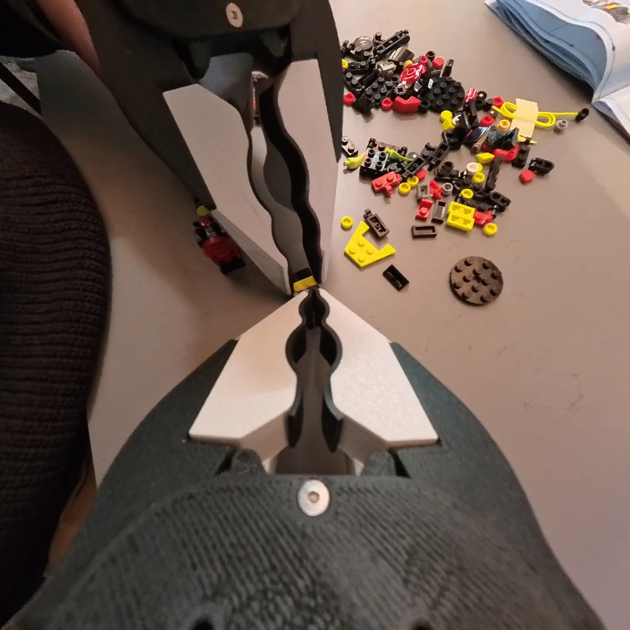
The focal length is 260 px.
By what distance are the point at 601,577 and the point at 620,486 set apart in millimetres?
45

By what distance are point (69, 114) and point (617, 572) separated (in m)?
0.457

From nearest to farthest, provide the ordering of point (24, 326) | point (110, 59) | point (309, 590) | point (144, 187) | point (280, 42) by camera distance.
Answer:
1. point (309, 590)
2. point (110, 59)
3. point (280, 42)
4. point (24, 326)
5. point (144, 187)

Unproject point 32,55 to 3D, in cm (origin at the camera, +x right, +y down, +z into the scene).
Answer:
(-22.2, -20.4, 20.8)

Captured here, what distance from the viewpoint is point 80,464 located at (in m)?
0.158

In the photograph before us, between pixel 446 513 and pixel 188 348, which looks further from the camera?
pixel 188 348

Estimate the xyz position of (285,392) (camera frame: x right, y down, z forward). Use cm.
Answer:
(-0.8, 2.2, 7.6)

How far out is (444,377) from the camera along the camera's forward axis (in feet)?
0.512

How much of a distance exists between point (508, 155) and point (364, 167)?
0.103 m

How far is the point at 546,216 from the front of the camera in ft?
0.591

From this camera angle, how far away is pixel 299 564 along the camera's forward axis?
4.2cm

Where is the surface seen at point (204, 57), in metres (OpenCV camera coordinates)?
(-0.040, -0.093, 0.095)

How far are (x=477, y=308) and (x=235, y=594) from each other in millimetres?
176

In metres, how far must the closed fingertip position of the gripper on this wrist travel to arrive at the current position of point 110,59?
0.116

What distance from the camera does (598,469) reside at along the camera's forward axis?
5.59 inches

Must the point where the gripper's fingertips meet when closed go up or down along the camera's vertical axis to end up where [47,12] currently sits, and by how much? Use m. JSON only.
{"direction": "up", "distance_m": 0.117}

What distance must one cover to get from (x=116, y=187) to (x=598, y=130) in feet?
1.176

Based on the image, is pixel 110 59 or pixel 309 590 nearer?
pixel 309 590

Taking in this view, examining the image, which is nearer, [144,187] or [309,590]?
[309,590]

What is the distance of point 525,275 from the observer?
0.170 meters

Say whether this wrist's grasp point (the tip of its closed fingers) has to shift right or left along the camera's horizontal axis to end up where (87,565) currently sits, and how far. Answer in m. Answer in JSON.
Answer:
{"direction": "left", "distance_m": 0.038}

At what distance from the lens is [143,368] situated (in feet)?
0.530

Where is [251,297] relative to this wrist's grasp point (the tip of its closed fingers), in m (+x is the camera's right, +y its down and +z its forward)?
(-0.041, 0.003, 0.019)

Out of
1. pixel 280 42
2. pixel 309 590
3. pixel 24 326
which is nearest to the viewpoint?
pixel 309 590

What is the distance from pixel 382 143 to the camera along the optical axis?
0.192m

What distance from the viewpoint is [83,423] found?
15.7cm

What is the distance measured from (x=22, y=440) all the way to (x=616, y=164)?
406mm
